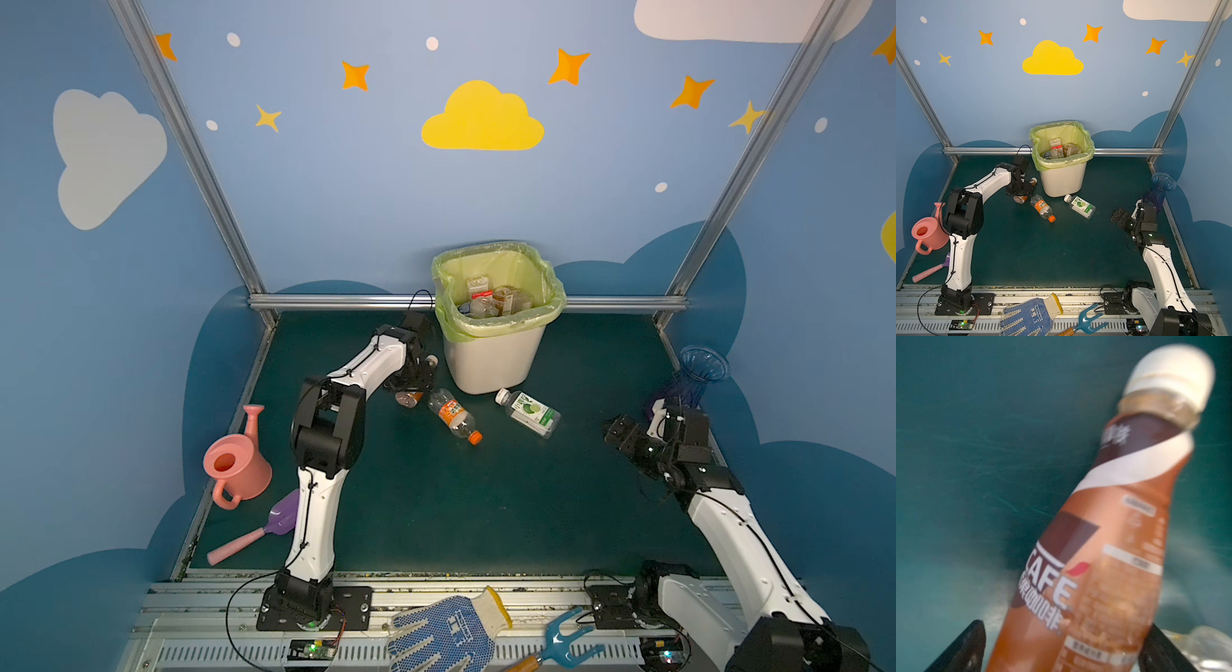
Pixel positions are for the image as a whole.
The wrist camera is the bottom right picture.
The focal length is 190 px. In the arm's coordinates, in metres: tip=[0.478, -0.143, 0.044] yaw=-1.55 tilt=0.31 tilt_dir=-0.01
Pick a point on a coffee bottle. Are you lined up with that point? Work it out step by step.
Coffee bottle: pixel (1113, 521)
Where the gripper would land: (1054, 588)
Error right in the picture ≈ 0.021 m
Error up in the picture ≈ 0.051 m
Picture right, in the arm's axes = (cos(yaw), sin(yaw)) = (cos(-1.55), sin(-1.55)) = (0.021, -1.000)
Picture up, in the arm's axes = (-sin(yaw), cos(yaw)) = (1.000, 0.021)
Move = error right * picture right + error up * picture up = 0.021 * (0.021, -1.000) + 0.051 * (1.000, 0.021) = (0.051, -0.020) m
New position = tip + move = (0.478, -0.143) + (0.051, -0.020) = (0.529, -0.163) m
Length of the move = sqrt(0.051^2 + (-0.020)^2) = 0.055 m
Lined up (within 0.02 m)? 0.055 >= 0.02, so no
